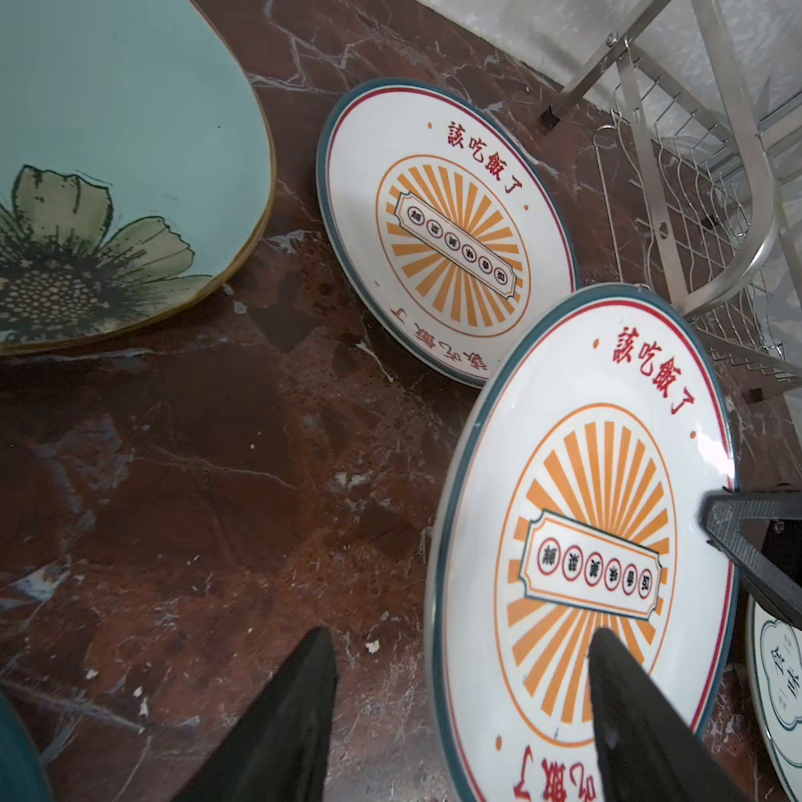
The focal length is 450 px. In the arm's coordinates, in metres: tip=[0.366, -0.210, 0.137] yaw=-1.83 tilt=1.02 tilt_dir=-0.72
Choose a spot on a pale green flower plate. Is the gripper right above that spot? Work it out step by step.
Pale green flower plate: at (53, 152)
Spot straight below the gripper: (432, 654)
Error right in the image ≈ -0.118 m
Error up in the image ≈ 0.165 m
Image right, in the arm's axes = (cos(yaw), sin(yaw)) = (cos(-1.83), sin(-1.83)) = (-0.256, -0.967)
Image up, in the arm's axes = (-sin(yaw), cos(yaw)) = (0.967, -0.256)
Move = error right · image right + error up · image up = -0.118 · (-0.256, -0.967) + 0.165 · (0.967, -0.256) = (0.190, 0.072) m
Target = tip + move = (0.366, -0.210) + (0.190, 0.072) = (0.556, -0.138) m
Length of the move = √(0.190² + 0.072²) = 0.203 m
Lined up (within 0.02 m)? 0.203 ≥ 0.02, so no
